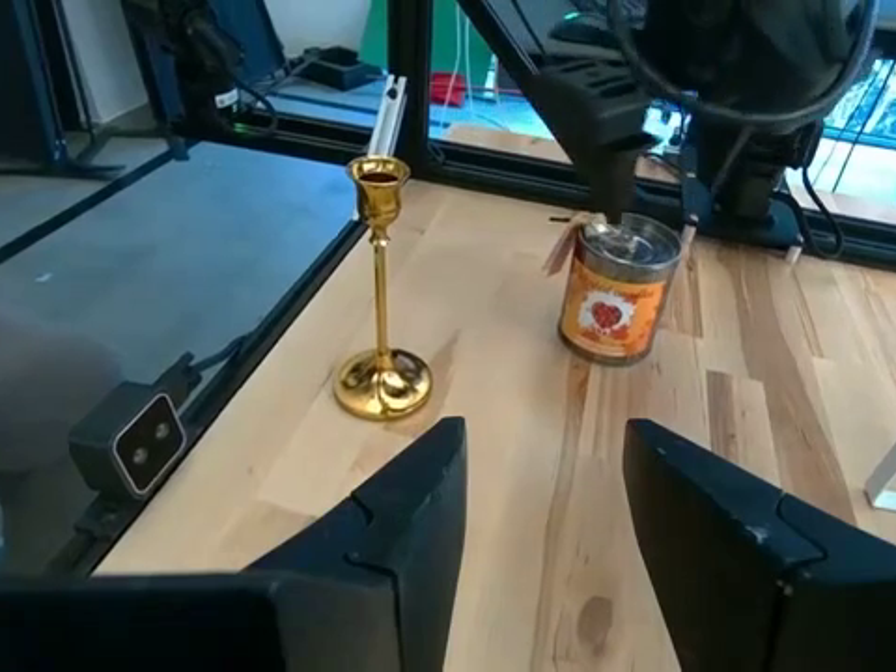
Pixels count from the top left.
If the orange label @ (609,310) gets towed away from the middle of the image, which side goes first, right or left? right
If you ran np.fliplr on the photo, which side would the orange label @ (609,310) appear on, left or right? left
